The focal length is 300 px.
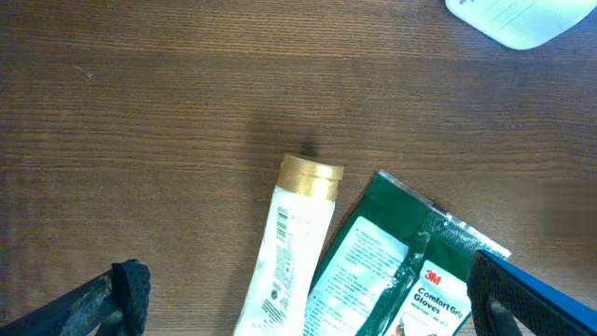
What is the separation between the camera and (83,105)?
0.264 m

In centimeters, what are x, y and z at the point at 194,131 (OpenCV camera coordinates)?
(-9.2, -3.3, 26.6)

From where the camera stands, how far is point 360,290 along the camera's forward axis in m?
0.260

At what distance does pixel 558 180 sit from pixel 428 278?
0.149 m

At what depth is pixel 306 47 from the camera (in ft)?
0.871

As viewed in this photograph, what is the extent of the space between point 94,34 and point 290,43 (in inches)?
6.79

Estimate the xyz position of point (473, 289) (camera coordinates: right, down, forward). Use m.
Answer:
(0.052, 0.036, 0.090)

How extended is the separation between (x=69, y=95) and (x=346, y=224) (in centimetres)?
26.9

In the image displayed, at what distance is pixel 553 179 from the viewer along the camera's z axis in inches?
10.67

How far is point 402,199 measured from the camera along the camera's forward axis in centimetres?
26.6

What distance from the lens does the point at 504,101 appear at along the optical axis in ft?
0.882

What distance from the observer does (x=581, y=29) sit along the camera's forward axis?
0.268m

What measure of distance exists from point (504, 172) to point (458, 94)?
0.266 ft

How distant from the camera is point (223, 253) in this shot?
0.269 meters

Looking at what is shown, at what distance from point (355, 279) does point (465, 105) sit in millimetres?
182

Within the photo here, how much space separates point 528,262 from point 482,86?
165mm

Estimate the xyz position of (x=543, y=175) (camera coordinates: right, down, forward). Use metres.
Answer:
(0.220, 0.006, 0.271)

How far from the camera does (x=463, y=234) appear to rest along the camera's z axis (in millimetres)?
267
